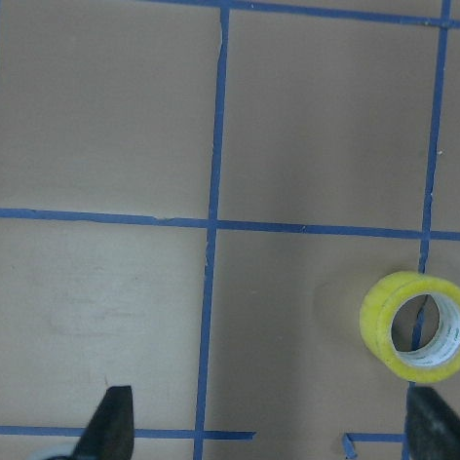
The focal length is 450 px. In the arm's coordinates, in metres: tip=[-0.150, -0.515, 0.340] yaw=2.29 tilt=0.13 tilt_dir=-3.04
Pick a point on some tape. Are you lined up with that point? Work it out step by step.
Tape: at (448, 351)
Where the gripper would land: (222, 286)
Error right in the picture ≈ 0.237 m
Error up in the picture ≈ -0.072 m
Picture right, in the arm's axes = (cos(yaw), sin(yaw)) = (cos(2.29), sin(2.29)) = (-0.659, 0.752)
Picture up, in the arm's axes = (-sin(yaw), cos(yaw)) = (-0.752, -0.659)
Move = error right × picture right + error up × picture up = 0.237 × (-0.659, 0.752) + (-0.072) × (-0.752, -0.659) = (-0.102, 0.226) m
New position = tip + move = (-0.150, -0.515) + (-0.102, 0.226) = (-0.252, -0.289) m
Length of the move = √((-0.102)² + 0.226²) = 0.248 m
Lined up (within 0.02 m)? 0.248 ≥ 0.02, so no
